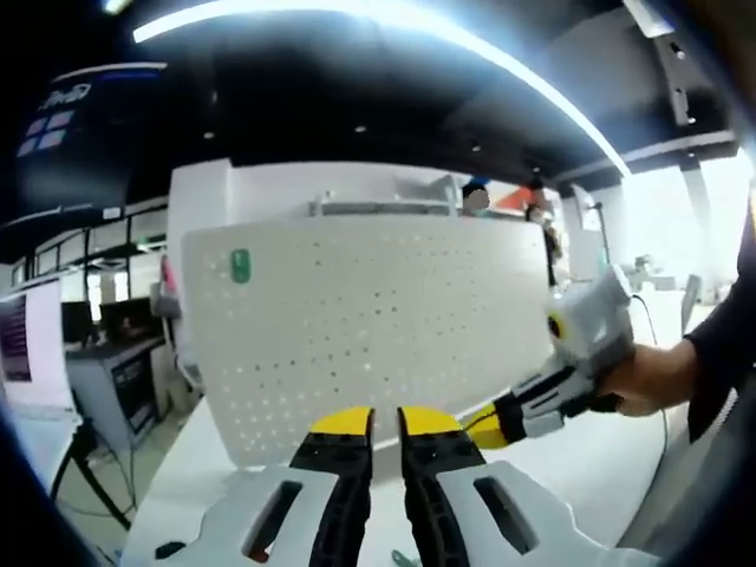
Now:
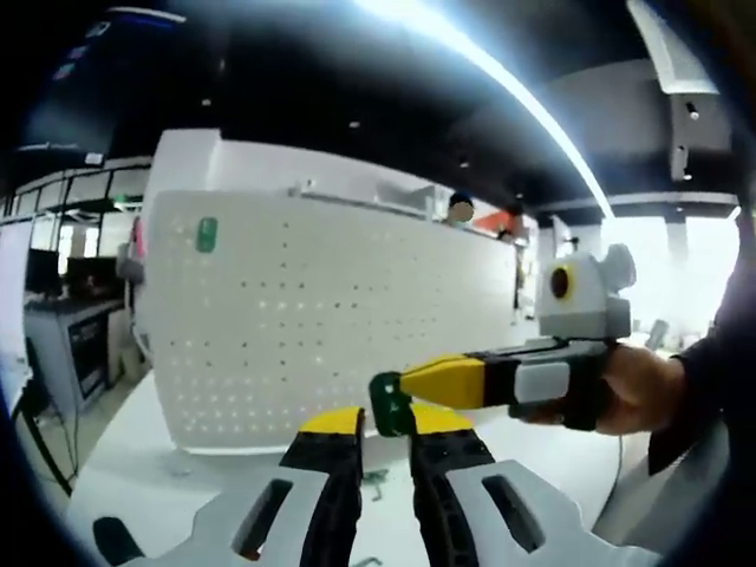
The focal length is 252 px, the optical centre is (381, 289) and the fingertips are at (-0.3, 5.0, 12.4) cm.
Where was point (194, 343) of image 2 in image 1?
[244, 368]
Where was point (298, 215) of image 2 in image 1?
[326, 233]
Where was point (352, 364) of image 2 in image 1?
[400, 366]
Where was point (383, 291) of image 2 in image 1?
[419, 290]
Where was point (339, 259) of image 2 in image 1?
[372, 267]
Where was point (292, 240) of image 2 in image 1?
[324, 257]
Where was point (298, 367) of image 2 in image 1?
[348, 377]
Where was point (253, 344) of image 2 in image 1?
[301, 360]
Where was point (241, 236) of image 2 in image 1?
[274, 262]
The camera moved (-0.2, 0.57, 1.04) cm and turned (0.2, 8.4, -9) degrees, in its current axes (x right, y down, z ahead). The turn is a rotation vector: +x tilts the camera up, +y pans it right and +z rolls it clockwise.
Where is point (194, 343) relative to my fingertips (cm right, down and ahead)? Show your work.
Match in image 1: (244, 368)
Lens distortion: too large to triangulate
Estimated depth ≈ 24.8 cm
Right of the camera ≈ -23.7 cm
Down from the camera ≈ 6.8 cm
Offset = (right, down, depth) - fingertips = (-23.7, 6.8, 24.8) - (-0.3, 5.0, 12.4) = (-23.4, 1.8, 12.4) cm
Between the fingers? no
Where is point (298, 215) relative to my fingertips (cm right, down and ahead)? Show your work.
Match in image 1: (326, 233)
Lens distortion: small
Without the rotation = (326, 233) rotated by (-0.2, -8.4, 9) degrees = (296, 220)
Parallax in y = 220 - 215 = 5 px, too small to triangulate
Estimated depth ≈ 30.7 cm
Right of the camera ≈ -10.9 cm
Down from the camera ≈ -9.6 cm
Offset = (right, down, depth) - fingertips = (-10.9, -9.6, 30.7) - (-0.3, 5.0, 12.4) = (-10.6, -14.6, 18.3) cm
Between the fingers? no
